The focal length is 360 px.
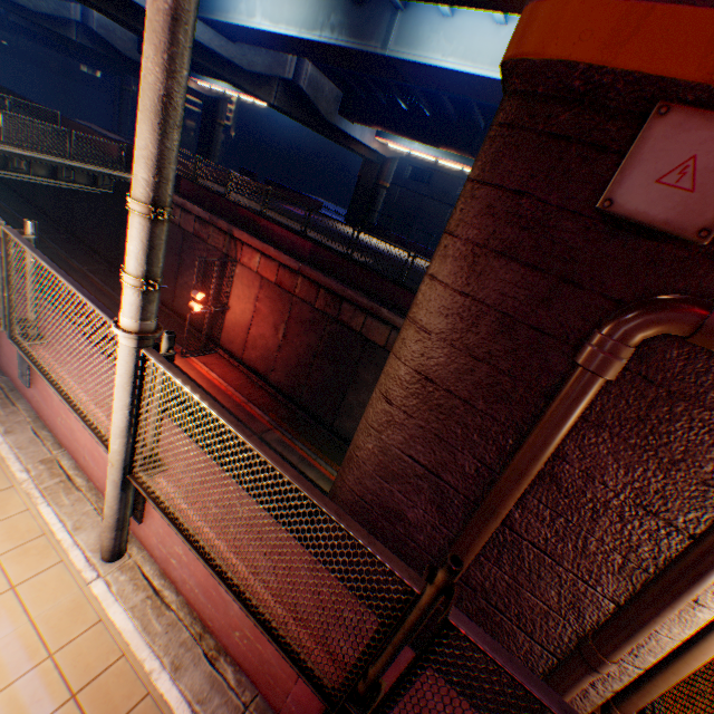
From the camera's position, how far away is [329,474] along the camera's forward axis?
13750 millimetres

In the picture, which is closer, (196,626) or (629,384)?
(629,384)

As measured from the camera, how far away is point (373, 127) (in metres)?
25.9

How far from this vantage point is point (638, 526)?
100 inches

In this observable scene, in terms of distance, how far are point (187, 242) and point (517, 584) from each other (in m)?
20.3

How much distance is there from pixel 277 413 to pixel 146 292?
14251 mm

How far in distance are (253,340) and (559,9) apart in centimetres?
1652

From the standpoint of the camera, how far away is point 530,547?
2.98m

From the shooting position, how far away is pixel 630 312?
83.4 inches

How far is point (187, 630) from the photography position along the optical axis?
2.97 m

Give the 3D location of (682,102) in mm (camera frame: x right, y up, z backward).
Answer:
(1850, 1450, -2031)

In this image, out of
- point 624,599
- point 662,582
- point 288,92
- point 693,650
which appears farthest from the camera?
point 288,92

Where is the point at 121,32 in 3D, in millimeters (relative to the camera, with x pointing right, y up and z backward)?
(-22348, 30695, -33812)

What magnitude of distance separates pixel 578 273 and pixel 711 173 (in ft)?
2.56

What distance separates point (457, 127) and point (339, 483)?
2411 centimetres

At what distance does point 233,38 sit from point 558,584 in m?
23.7

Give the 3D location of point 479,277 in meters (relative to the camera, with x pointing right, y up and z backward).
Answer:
(0.96, 0.63, -2.81)

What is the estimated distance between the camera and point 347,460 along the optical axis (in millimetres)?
3963

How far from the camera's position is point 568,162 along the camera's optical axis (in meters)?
2.38

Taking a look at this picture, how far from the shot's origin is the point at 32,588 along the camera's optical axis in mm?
2896

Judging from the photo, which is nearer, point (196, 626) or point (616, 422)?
point (616, 422)

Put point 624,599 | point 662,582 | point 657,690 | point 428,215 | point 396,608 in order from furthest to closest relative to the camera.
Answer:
point 428,215
point 657,690
point 624,599
point 662,582
point 396,608

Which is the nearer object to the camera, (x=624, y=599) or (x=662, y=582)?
(x=662, y=582)
